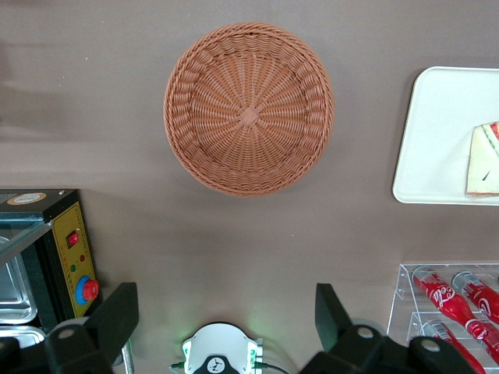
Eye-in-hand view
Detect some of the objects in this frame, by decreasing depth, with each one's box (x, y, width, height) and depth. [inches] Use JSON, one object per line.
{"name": "clear plastic bin", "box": [387, 263, 112, 111], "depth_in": 28.7}
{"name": "red soda bottle", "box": [452, 271, 47, 53], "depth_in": 26.2}
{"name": "cake slice", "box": [466, 122, 33, 74], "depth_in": 23.9}
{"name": "metal tray", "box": [0, 326, 46, 22], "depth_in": 23.7}
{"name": "red soda bottle", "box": [412, 266, 69, 72], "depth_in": 22.8}
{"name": "white rectangular tray", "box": [393, 67, 106, 139], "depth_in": 22.4}
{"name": "brown wicker basket", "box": [164, 23, 170, 173], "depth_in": 22.0}
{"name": "black yellow toy oven", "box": [0, 189, 101, 144], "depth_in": 21.2}

